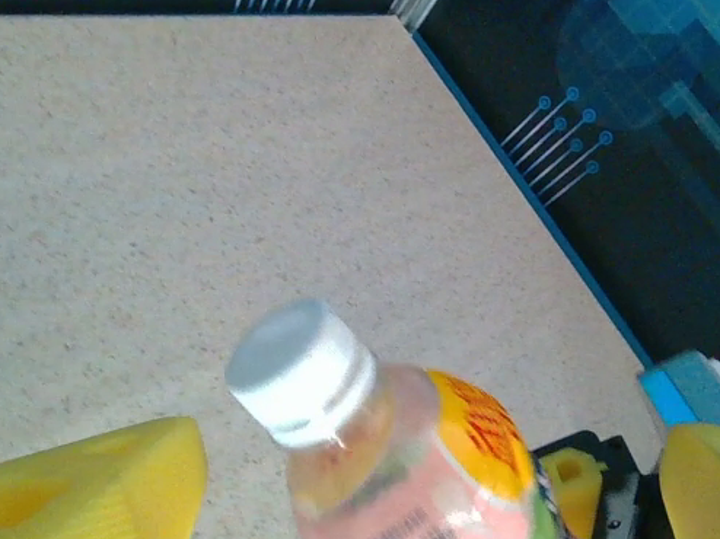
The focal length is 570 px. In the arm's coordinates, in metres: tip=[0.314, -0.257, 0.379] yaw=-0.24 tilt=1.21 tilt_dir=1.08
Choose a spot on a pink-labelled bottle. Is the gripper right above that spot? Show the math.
Pink-labelled bottle: at (417, 497)
Spot straight below the gripper: (287, 520)
Error right in the picture ≈ 0.023 m
Error up in the picture ≈ 0.004 m
Picture right, in the arm's axes = (cos(yaw), sin(yaw)) = (cos(-0.24), sin(-0.24)) = (0.971, -0.238)
Picture up, in the arm's axes = (-sin(yaw), cos(yaw)) = (0.238, 0.971)
Move = error right × picture right + error up × picture up = 0.023 × (0.971, -0.238) + 0.004 × (0.238, 0.971) = (0.023, -0.002) m
Goal = tip + move = (0.314, -0.257) + (0.023, -0.002) = (0.337, -0.259) m
Length of the move = √(0.023² + (-0.002)²) = 0.023 m
Lined up (within 0.02 m)? 0.023 ≥ 0.02, so no
